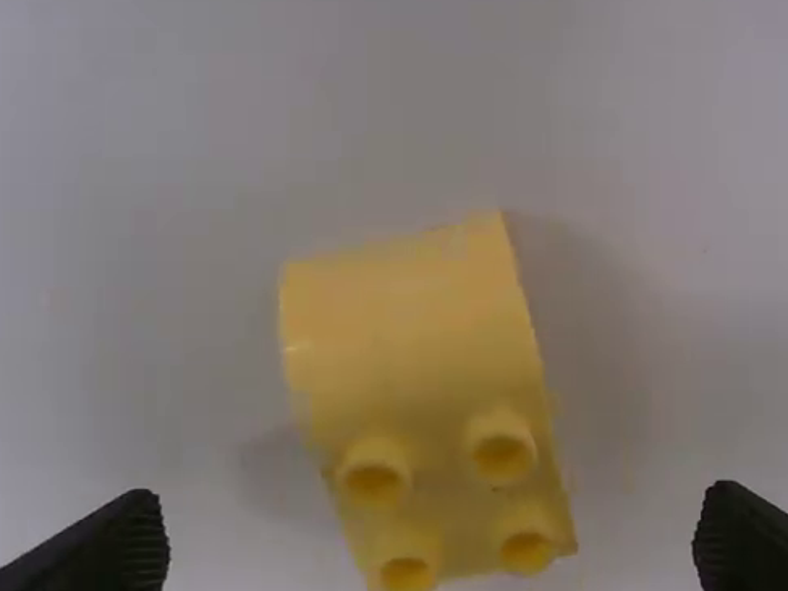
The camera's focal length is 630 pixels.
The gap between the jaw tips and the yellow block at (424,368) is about 0.030 m.
